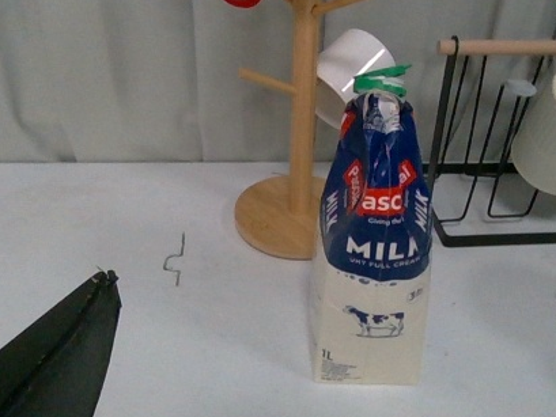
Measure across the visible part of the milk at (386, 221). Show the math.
Physical size ≈ 7.3 cm
Opposite edges: (318, 218), (432, 224)
Apparent size = √((432 - 318)² + (224 - 218)²) = 114 px
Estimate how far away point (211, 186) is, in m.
0.58
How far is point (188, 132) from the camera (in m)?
0.59
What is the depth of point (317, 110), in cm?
51.7
